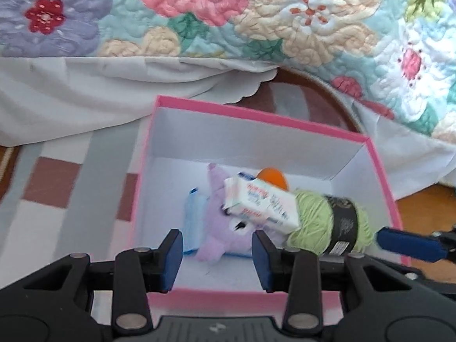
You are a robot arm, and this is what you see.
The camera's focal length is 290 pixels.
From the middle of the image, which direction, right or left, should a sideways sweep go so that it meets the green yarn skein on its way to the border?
right
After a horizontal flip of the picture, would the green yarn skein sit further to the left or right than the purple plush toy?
left
